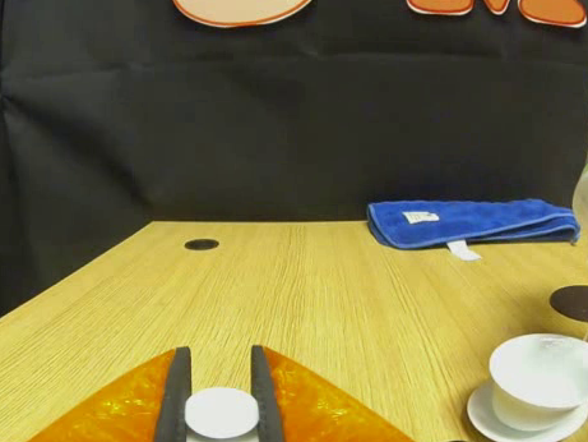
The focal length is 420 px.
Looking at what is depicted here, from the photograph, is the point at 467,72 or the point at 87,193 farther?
the point at 87,193

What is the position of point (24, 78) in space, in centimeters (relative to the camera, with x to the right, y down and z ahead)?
(-50.7, -30.5, 61.0)

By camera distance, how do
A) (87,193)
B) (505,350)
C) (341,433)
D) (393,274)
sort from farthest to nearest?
(87,193) > (393,274) > (505,350) > (341,433)

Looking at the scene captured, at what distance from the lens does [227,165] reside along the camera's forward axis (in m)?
0.746

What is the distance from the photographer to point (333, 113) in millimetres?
693

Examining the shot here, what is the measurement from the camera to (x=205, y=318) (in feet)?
1.355

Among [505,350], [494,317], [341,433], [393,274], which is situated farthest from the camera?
[393,274]

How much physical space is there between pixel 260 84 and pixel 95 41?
0.334 metres

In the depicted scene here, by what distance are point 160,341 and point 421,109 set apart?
22.99 inches

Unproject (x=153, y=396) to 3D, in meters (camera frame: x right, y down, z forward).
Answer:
(-0.040, 0.062, 0.109)

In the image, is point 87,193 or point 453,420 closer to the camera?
point 453,420

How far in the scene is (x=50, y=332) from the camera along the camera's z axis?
0.331 metres

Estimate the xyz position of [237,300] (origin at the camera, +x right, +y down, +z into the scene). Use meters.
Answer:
(-0.062, 0.106, 0.462)

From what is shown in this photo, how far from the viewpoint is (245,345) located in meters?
0.364

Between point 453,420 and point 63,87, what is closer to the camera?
point 453,420

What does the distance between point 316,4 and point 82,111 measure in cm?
49.2

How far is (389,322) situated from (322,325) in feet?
0.232

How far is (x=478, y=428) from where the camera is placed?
0.213 m

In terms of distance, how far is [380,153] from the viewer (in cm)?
71.2

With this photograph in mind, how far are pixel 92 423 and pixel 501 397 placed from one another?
0.736ft

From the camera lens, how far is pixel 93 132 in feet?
2.259

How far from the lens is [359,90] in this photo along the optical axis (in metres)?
0.672

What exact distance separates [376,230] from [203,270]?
0.310 m
